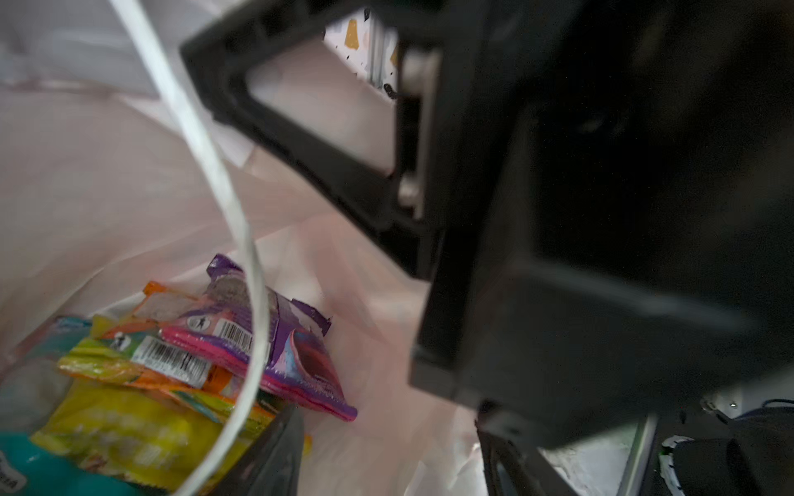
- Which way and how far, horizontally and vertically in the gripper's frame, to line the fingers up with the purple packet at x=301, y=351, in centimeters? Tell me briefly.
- The gripper should go 6.6cm left and 6.3cm down.
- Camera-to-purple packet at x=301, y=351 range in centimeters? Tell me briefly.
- 20.8cm from the camera.
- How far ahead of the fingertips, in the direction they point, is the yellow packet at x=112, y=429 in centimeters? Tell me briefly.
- Approximately 2.3cm.
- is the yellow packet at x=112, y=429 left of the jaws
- yes
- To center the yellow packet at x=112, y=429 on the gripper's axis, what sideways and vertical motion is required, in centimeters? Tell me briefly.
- Move the gripper 12.9cm left and 3.5cm down.
